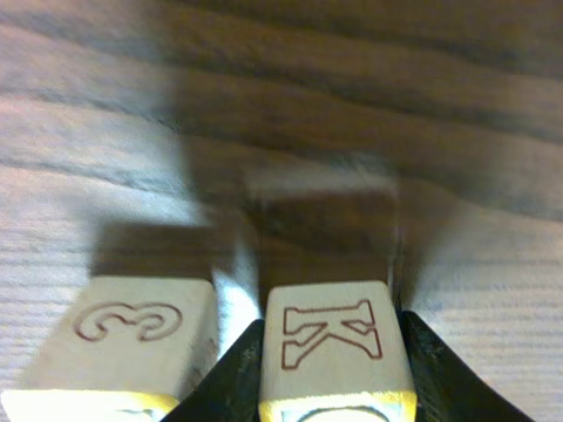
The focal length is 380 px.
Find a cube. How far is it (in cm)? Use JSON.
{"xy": [336, 369], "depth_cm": 7.2}
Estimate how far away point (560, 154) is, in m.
0.079
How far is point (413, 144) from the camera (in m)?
0.076
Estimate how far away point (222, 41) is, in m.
0.065
